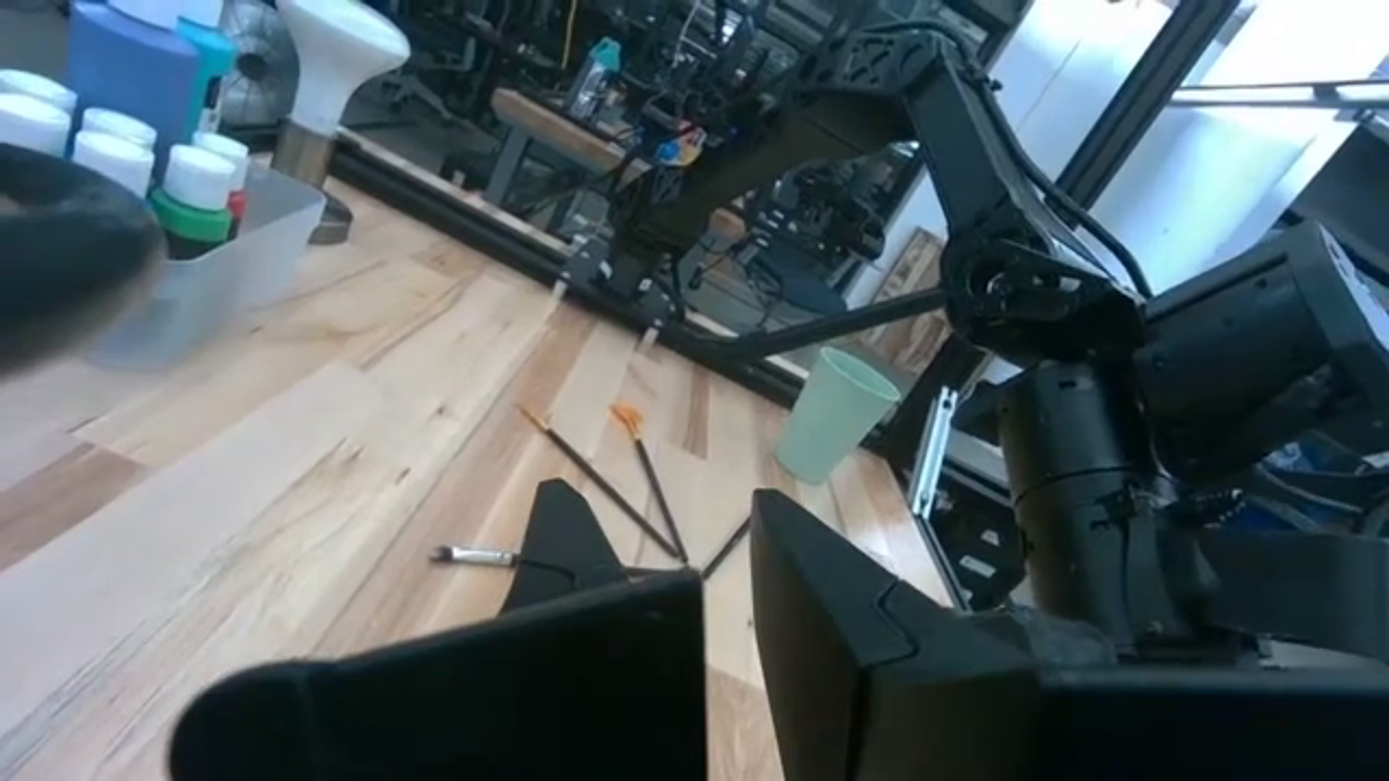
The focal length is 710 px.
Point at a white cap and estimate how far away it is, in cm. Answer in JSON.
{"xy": [200, 174], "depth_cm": 34.4}
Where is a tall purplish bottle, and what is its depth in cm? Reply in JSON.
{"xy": [133, 61], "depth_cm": 34.1}
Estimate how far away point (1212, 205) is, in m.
3.38
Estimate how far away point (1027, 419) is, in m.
0.28
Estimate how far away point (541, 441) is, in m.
0.48
